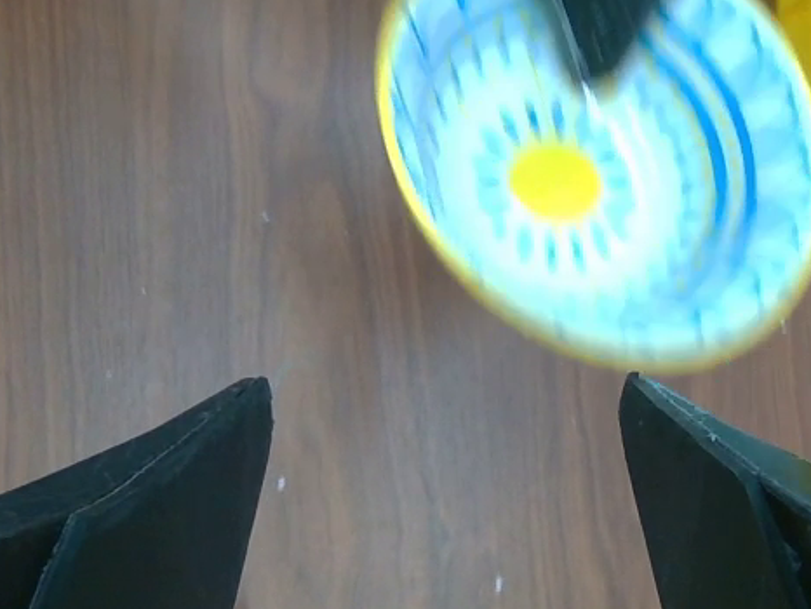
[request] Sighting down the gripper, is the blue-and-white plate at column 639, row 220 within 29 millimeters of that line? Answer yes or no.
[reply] No.
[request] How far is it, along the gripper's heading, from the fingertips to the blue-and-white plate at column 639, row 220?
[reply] 77 millimeters.
